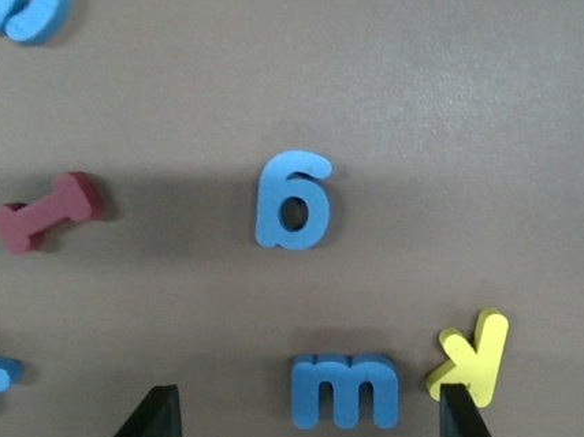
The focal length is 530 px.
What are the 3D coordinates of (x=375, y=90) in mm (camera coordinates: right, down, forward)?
(28, -43, 174)

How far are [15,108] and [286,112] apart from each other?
9.0cm

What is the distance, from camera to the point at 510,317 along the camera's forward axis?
17.9 centimetres

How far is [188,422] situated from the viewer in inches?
7.59

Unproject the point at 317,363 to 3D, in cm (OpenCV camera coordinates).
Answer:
(0.9, 4.9, 18.1)

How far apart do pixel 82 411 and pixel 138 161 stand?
91 mm

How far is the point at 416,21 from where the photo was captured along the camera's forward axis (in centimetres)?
17.0

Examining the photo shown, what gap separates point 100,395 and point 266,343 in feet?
0.202

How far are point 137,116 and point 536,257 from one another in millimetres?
144

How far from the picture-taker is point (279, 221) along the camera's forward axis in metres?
0.176

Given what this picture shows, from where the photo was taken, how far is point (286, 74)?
176 mm

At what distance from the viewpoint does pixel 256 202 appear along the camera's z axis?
18.2 cm

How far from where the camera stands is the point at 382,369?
0.586ft

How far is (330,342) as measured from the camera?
0.186m

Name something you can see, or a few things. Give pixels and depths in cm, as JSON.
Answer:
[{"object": "yellow letter", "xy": [472, 357], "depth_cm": 17.4}]

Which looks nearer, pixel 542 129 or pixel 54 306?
pixel 542 129
